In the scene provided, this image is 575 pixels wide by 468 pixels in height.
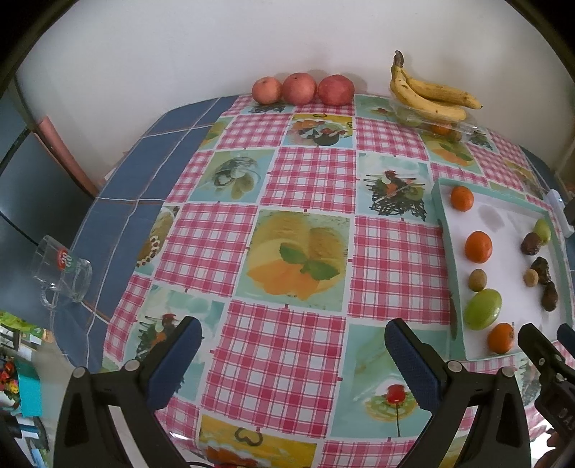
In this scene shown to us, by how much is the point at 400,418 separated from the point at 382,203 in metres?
0.251

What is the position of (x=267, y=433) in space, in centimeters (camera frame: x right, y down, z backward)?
(-2.3, 17.1, -15.8)

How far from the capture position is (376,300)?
0.696 ft

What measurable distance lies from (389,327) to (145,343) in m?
0.264

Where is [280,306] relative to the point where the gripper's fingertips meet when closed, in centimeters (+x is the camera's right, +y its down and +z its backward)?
(-1.1, 2.0, -9.1)

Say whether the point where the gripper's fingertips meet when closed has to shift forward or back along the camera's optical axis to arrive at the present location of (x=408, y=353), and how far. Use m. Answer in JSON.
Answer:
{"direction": "back", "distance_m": 0.054}

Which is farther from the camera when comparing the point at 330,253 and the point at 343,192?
the point at 343,192

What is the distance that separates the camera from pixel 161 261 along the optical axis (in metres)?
0.265

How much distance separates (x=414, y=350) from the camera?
73 mm

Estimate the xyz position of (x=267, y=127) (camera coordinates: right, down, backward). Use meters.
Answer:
(-0.043, -0.234, -0.362)

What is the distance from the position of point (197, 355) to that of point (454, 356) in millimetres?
268

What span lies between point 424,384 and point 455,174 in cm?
34.8

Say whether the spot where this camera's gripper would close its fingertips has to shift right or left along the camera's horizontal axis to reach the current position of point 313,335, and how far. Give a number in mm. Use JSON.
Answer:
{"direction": "right", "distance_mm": 22}

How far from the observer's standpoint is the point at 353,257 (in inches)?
9.30

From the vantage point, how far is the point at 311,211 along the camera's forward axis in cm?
26.9

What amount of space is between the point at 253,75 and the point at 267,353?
604 mm

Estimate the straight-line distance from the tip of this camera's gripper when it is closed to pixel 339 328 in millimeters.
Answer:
96

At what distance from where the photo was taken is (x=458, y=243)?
0.223 m

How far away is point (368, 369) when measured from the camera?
18.0cm

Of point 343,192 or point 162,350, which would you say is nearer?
point 162,350

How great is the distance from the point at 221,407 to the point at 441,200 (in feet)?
1.126

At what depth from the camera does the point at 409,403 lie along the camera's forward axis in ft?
0.511

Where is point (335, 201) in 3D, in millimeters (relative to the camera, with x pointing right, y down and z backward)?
(57, -66, -273)

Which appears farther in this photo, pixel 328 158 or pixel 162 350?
pixel 328 158

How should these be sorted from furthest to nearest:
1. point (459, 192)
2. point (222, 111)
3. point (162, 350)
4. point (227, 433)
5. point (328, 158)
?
1. point (222, 111)
2. point (328, 158)
3. point (459, 192)
4. point (227, 433)
5. point (162, 350)

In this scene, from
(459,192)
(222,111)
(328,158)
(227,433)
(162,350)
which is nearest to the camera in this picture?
(162,350)

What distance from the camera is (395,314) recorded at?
0.203 m
